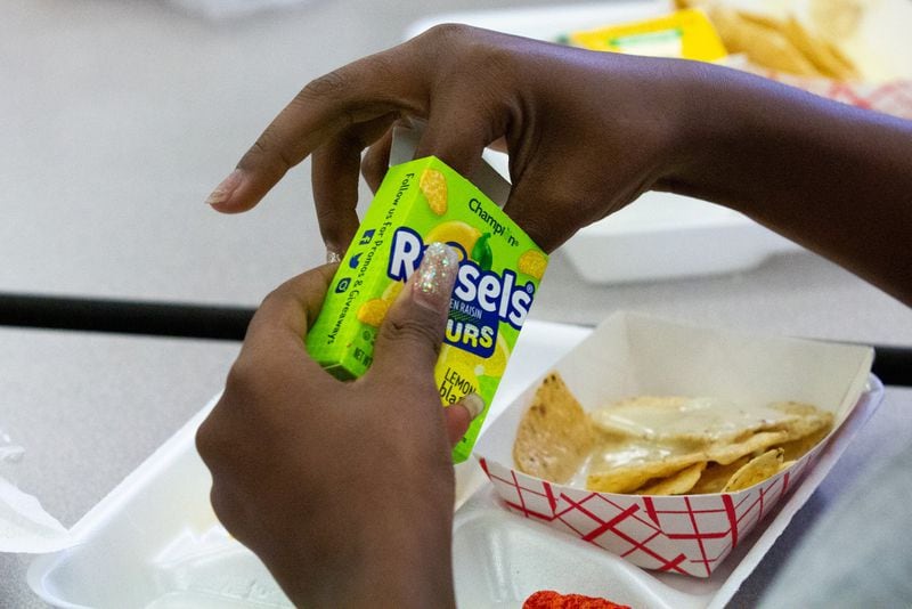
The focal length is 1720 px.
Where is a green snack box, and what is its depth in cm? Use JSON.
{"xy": [475, 289], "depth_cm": 49.3}
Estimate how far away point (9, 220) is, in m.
0.822
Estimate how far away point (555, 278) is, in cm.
75.9
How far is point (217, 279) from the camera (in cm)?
76.5
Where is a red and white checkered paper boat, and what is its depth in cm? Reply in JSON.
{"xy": [674, 372], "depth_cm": 65.2}
